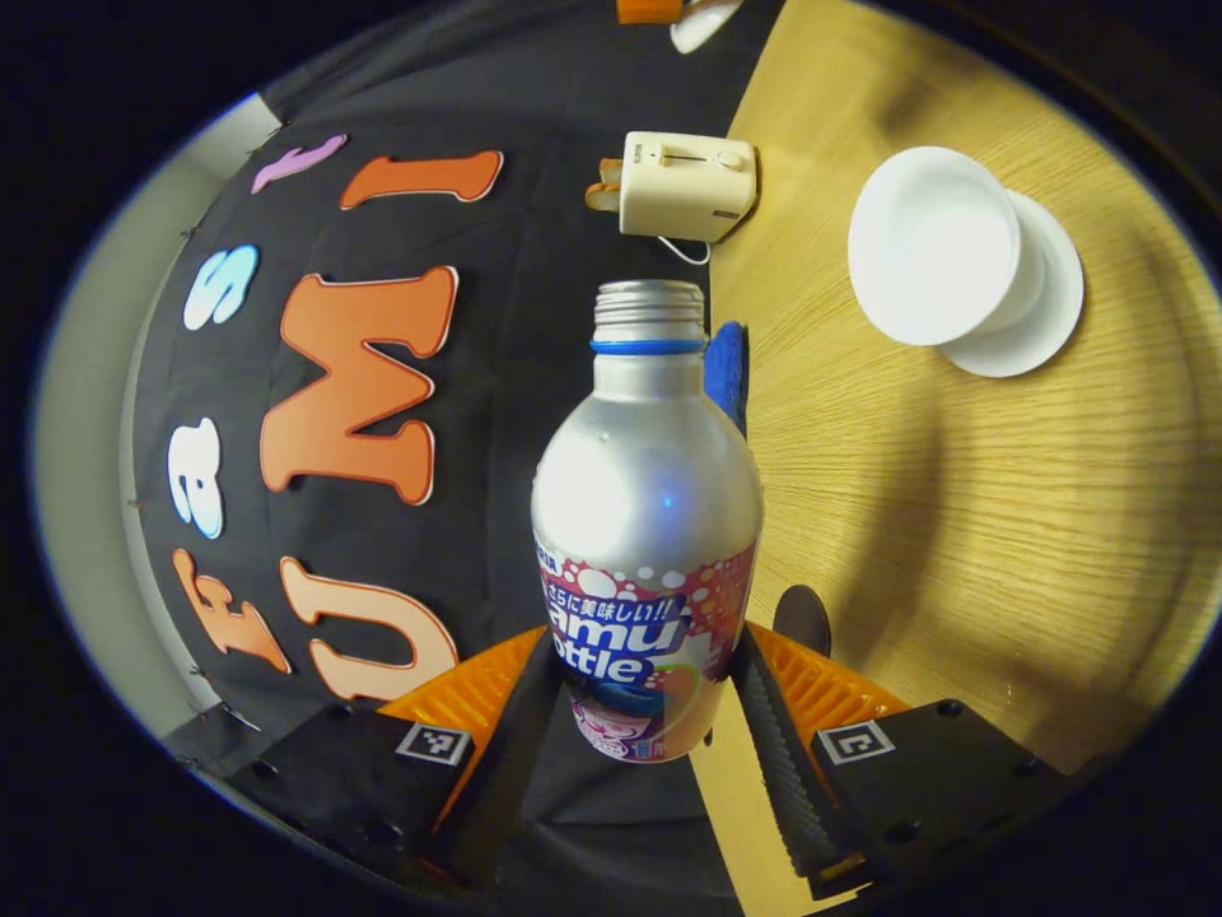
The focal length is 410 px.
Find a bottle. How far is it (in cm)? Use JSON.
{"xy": [646, 494], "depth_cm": 8.4}
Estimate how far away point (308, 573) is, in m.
0.427
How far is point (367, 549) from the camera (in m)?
0.451
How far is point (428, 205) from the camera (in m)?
0.461
